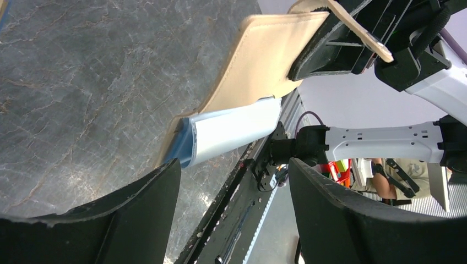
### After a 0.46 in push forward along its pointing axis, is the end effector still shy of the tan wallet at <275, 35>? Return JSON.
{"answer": true}

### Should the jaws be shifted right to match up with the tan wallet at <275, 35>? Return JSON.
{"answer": true}

